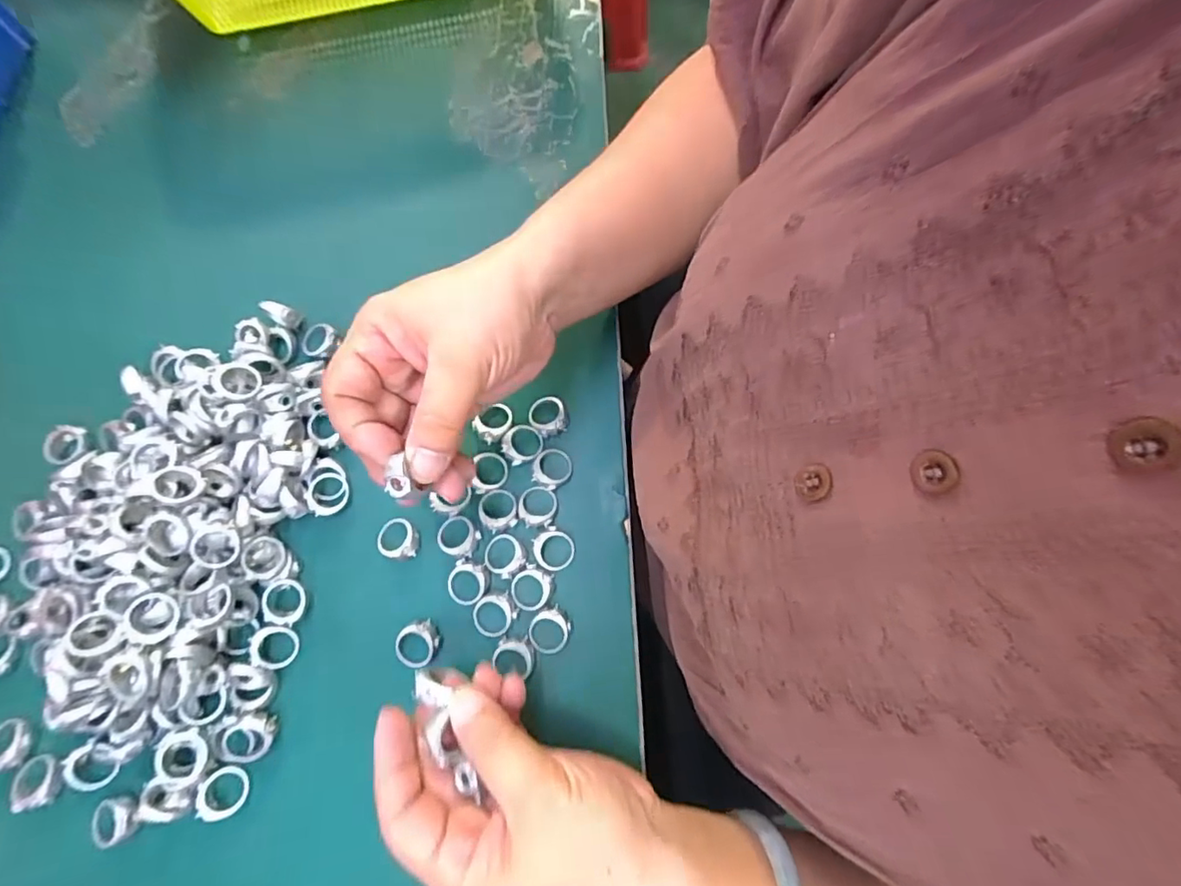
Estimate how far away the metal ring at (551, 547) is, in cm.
30.2
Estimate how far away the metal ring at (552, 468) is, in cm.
31.5
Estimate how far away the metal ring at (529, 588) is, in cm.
29.9
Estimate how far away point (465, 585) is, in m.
0.296
